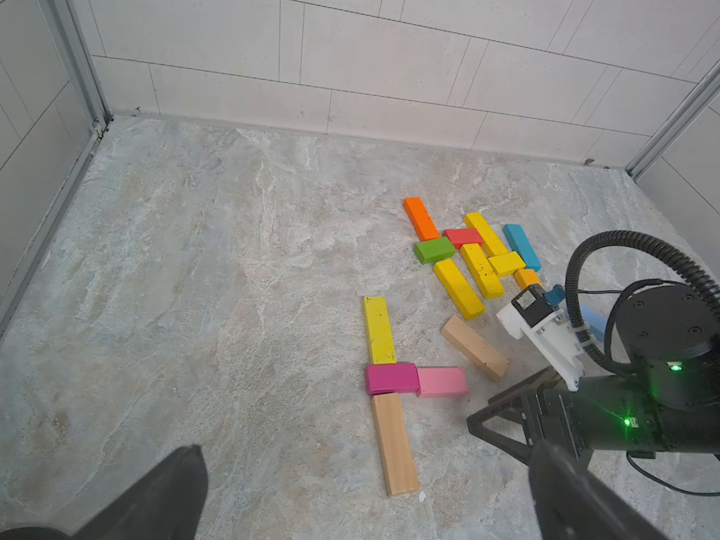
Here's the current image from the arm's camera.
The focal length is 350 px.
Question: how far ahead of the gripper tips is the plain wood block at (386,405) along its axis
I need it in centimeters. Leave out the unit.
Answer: 20.4

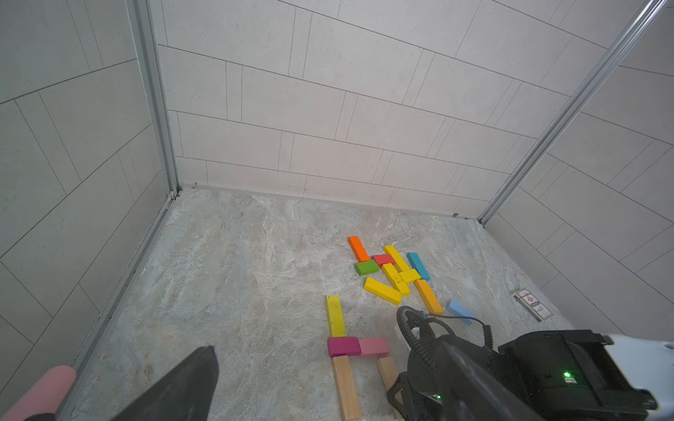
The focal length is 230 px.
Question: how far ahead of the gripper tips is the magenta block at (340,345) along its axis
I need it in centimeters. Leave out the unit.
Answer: 22.9

